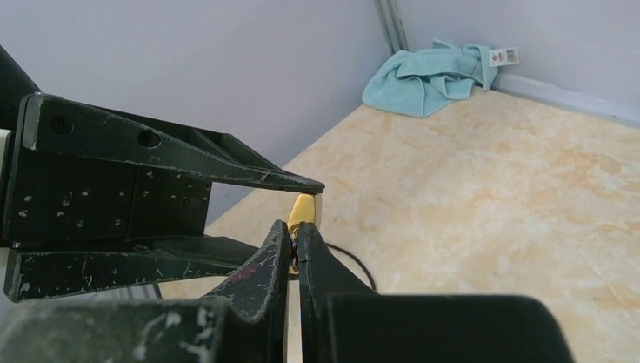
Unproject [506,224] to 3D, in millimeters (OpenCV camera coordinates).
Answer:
(251, 57, 512)

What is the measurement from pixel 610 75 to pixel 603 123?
0.235 feet

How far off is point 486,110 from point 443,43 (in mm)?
191

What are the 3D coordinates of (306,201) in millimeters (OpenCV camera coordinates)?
(-6, 9, 171)

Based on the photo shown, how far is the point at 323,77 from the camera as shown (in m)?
0.819

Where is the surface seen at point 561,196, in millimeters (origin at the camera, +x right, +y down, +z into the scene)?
(323, 20, 510)

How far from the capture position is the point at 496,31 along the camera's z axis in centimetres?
67.4

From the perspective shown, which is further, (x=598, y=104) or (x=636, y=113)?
(x=598, y=104)

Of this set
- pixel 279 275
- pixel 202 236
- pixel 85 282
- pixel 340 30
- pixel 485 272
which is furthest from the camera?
pixel 340 30

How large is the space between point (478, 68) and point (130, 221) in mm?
696

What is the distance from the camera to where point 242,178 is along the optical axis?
168mm

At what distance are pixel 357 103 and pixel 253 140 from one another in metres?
0.275

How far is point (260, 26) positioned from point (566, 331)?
65.3 cm

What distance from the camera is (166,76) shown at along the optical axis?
2.100 feet

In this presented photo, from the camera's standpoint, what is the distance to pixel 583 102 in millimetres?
607

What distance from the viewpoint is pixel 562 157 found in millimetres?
552

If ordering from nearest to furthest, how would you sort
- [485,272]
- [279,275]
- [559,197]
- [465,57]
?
1. [279,275]
2. [485,272]
3. [559,197]
4. [465,57]

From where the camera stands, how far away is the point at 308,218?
0.168m

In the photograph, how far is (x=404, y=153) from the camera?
0.681 meters

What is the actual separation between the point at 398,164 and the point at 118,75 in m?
0.494

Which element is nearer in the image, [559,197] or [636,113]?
[559,197]

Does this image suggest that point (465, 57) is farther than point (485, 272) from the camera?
Yes

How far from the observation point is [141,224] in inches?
7.44
